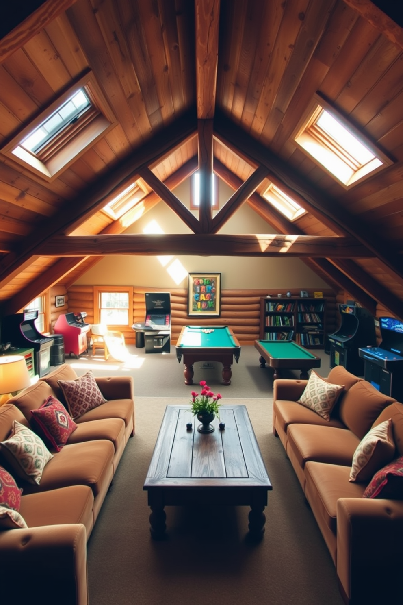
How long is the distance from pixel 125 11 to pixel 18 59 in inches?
36.4

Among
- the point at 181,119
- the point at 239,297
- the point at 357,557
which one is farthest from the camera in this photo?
the point at 239,297

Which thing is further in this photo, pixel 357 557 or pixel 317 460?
pixel 317 460

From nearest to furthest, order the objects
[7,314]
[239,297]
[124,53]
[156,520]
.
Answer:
[156,520] < [124,53] < [7,314] < [239,297]

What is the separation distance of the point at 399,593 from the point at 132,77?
471cm

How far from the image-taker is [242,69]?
11.6 feet

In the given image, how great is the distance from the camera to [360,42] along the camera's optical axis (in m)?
2.45

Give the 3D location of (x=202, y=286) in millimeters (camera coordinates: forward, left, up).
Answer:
(9055, -39, 432)

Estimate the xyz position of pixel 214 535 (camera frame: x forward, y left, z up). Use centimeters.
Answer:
(255, -10, -182)

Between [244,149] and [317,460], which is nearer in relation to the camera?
[317,460]

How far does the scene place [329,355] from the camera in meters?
8.20

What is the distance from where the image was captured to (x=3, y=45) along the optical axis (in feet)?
5.93

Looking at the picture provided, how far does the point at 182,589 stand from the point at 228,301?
725 centimetres

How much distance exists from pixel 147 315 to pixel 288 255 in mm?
4625

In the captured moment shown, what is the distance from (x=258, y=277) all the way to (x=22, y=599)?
8.14 m

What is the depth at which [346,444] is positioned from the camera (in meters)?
2.97

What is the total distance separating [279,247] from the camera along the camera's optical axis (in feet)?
16.3

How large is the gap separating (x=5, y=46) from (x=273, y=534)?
3742mm

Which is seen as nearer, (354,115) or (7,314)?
(354,115)

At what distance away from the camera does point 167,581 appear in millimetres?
2207

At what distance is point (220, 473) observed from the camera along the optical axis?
2.60 metres

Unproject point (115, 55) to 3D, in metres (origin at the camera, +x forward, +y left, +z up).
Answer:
(2.94, 0.77, 2.21)

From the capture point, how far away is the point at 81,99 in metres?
3.49
